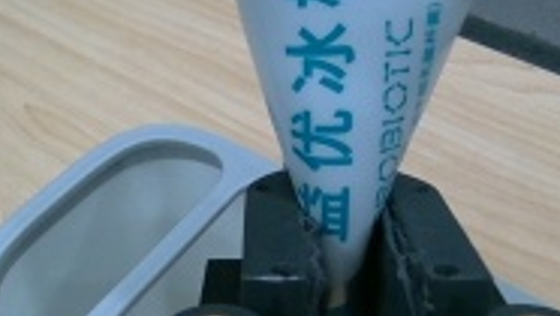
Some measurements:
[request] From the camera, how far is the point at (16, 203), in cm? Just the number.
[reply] 30.2
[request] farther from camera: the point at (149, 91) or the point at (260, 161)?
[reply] point at (149, 91)
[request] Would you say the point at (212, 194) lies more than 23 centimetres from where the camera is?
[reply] no
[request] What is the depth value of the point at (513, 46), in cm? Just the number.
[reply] 129.9
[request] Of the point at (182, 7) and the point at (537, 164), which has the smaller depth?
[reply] point at (537, 164)
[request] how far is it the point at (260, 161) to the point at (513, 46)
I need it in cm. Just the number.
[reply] 124.1
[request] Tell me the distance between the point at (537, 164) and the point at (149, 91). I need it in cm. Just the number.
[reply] 20.1
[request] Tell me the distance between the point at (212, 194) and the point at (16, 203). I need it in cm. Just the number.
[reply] 17.4
